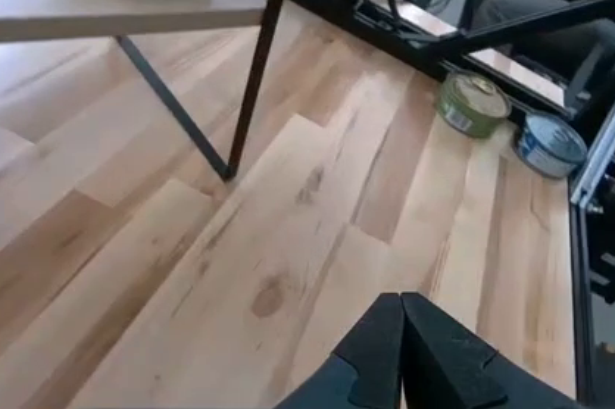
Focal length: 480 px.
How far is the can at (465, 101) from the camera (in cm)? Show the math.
Real size ≈ 8.3 cm
Opposite edges: (440, 89), (503, 120)
Apparent size = sqrt((503 - 440)^2 + (120 - 89)^2) = 70 px
Depth = focal length * real size / apparent size = 480 * 8.3 / 70 = 56.9 cm
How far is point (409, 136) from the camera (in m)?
0.515
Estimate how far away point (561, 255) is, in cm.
48.7
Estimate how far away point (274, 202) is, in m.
0.385
